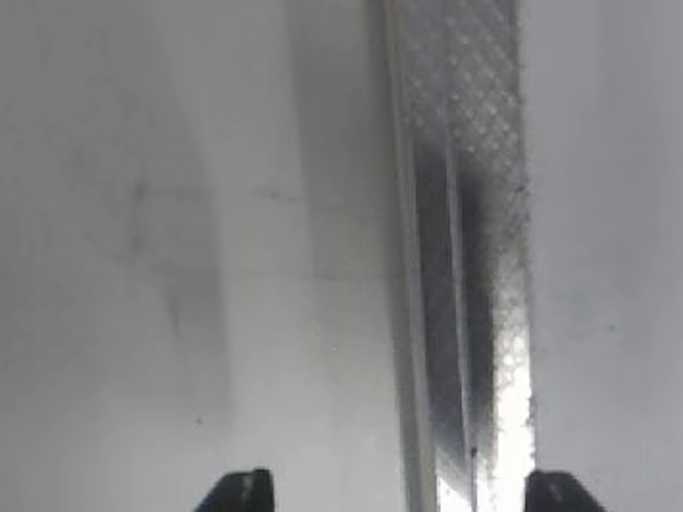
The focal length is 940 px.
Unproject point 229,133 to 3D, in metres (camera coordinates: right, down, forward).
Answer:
(-0.016, -0.017, 0.136)

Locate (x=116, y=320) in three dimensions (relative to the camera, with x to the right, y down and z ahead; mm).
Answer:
(-33, 10, 141)

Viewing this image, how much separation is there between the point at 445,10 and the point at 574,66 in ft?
0.07

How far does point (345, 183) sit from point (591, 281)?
40 mm

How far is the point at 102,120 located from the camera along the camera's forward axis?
5.31 inches

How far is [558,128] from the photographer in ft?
0.45

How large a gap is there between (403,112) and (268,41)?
0.070ft

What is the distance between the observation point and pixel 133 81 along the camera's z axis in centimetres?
13.4

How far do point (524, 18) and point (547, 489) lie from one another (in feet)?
0.21

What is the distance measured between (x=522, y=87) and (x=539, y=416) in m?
0.05

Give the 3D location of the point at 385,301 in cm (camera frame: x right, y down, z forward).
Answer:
(0.7, 0.7, 14.3)

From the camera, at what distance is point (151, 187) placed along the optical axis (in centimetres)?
13.7

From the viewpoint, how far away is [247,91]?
135 millimetres

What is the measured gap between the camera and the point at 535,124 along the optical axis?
0.444 feet

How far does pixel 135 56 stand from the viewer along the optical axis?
0.13 meters

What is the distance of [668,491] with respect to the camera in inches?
5.85

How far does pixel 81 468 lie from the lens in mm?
145
